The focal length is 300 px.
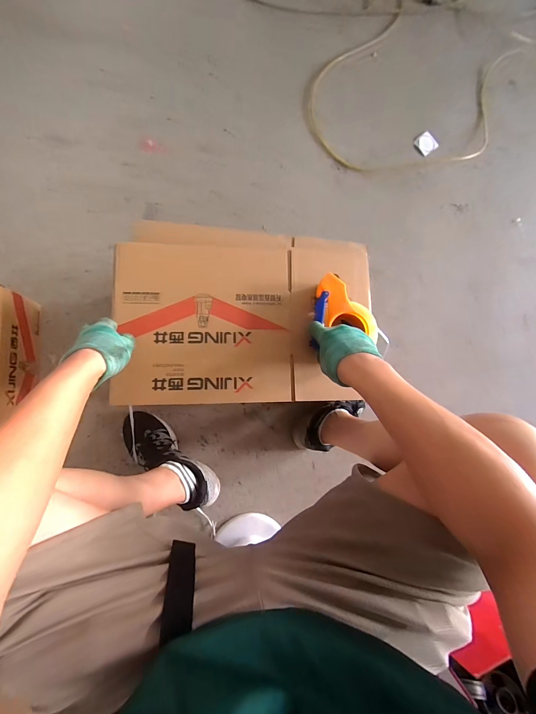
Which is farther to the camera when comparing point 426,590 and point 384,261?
point 384,261

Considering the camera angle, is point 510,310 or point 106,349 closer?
point 106,349

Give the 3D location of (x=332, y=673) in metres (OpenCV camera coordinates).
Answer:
(0.053, 0.262, 0.248)

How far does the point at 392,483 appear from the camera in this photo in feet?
1.420

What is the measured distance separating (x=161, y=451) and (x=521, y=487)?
0.626m

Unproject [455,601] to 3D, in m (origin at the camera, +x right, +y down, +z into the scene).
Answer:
(0.227, 0.296, 0.363)

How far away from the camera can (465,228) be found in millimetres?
924

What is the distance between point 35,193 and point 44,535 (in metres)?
0.886

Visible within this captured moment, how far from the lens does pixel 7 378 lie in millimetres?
640

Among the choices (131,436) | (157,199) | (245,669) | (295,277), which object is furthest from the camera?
(157,199)

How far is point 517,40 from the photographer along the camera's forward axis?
1003 millimetres

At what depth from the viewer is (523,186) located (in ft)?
2.933

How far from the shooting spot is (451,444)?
323mm

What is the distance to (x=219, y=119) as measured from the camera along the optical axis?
2.956 ft

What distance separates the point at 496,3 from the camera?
3.277 feet

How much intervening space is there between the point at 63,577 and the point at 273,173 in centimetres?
97.9

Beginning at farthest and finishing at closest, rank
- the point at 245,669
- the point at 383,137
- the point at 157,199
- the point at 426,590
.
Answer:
the point at 383,137, the point at 157,199, the point at 426,590, the point at 245,669

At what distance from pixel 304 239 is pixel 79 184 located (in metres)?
0.662

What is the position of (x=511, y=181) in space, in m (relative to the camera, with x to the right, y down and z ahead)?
(0.719, -0.516, 0.884)

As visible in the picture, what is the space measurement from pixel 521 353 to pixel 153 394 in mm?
1100

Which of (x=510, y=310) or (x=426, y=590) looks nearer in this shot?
(x=426, y=590)

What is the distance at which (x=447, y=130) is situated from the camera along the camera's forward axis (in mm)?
931

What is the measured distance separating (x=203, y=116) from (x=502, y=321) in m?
1.116
